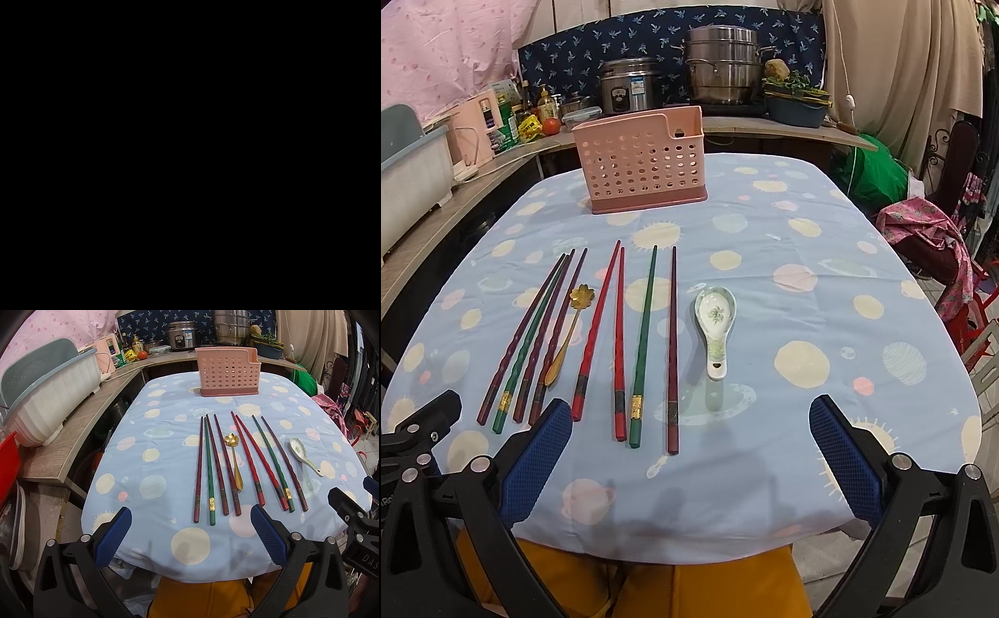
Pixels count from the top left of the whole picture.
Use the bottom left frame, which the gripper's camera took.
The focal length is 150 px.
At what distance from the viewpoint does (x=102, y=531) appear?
0.073 m

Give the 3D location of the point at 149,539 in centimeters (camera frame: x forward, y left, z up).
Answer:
(18.0, 5.6, -10.8)

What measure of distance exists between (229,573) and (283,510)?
12.0 cm

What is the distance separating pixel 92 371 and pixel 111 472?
0.405m

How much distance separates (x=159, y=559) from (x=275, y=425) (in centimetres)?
35.0

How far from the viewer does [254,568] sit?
0.454 feet

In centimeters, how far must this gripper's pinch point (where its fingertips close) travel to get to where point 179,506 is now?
8.4

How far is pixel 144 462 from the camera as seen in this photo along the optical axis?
0.268 metres

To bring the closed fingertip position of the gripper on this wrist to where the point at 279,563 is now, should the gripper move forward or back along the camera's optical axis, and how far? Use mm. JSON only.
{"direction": "back", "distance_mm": 74}

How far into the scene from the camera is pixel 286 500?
0.181m

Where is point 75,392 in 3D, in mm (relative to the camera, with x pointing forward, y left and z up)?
(307, 359, 224)

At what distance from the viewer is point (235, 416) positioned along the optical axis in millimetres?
319

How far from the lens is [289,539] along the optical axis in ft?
0.199

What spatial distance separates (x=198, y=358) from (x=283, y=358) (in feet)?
3.361

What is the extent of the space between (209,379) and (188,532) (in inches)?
14.78

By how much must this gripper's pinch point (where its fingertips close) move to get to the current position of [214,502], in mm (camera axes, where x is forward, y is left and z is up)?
(69, -34, -20)

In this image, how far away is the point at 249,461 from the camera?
23.6 cm

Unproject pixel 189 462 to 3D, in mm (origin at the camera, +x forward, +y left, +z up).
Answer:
(255, 1, 3)

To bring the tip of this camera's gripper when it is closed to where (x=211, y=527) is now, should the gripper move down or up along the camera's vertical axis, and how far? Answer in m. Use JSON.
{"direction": "down", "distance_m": 0.052}

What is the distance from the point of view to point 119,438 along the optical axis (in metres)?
0.328

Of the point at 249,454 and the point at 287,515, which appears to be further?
the point at 249,454

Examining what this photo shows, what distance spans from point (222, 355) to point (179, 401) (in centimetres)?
18.2

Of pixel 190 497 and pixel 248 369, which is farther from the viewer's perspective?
pixel 248 369

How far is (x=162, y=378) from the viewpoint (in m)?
0.567

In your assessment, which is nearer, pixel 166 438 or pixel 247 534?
pixel 247 534

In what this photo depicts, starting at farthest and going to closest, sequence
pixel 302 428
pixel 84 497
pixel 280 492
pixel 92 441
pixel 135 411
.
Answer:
1. pixel 92 441
2. pixel 135 411
3. pixel 84 497
4. pixel 302 428
5. pixel 280 492

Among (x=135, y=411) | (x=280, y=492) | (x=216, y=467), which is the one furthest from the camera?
(x=135, y=411)
